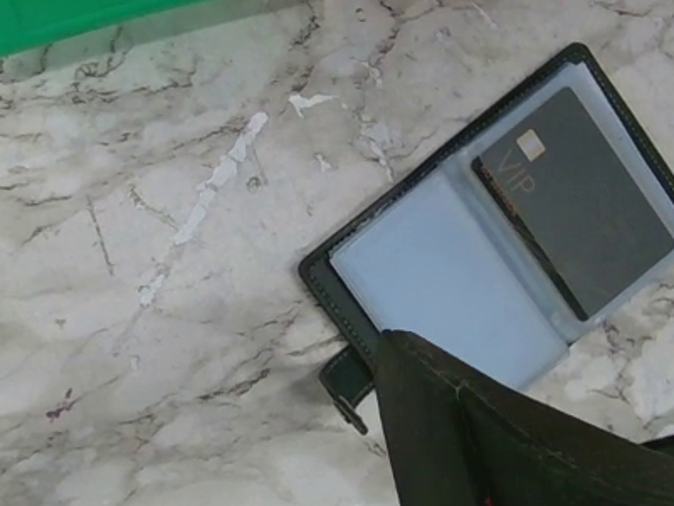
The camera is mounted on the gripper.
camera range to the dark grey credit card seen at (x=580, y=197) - 32.5 cm.
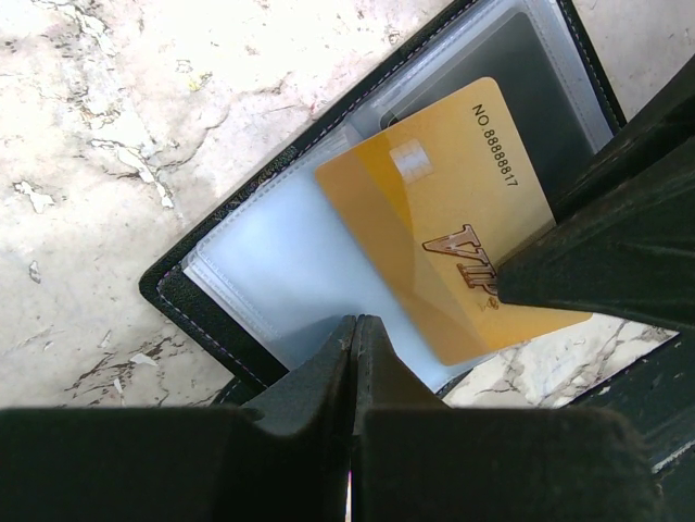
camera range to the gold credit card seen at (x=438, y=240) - 13.6 cm.
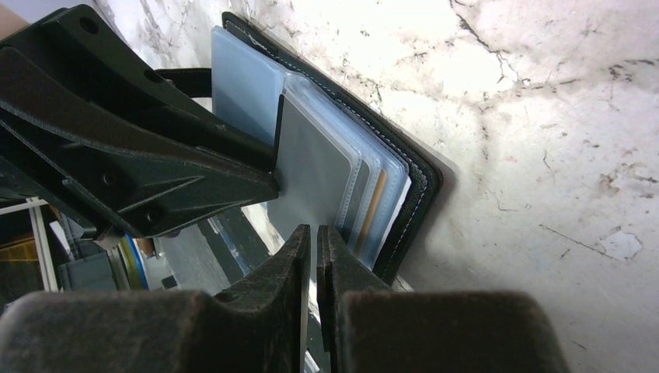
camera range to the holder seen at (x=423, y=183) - 11.0 cm.
